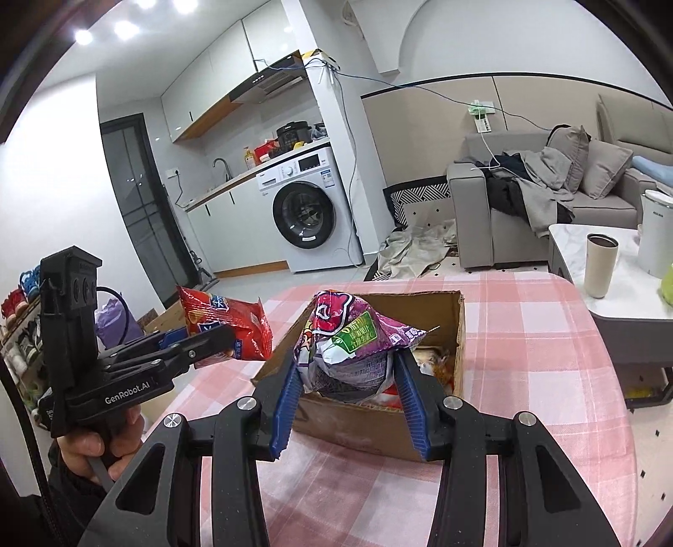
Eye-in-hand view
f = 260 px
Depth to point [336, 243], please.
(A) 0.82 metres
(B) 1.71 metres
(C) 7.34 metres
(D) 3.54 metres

B

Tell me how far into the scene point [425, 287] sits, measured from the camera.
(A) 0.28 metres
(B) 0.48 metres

B

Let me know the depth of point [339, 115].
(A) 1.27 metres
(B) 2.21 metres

A

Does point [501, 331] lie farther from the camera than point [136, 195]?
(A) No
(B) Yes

A

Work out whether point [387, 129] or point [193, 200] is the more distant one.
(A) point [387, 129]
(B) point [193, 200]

B

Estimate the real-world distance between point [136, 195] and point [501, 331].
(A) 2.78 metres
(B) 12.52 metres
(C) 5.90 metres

A

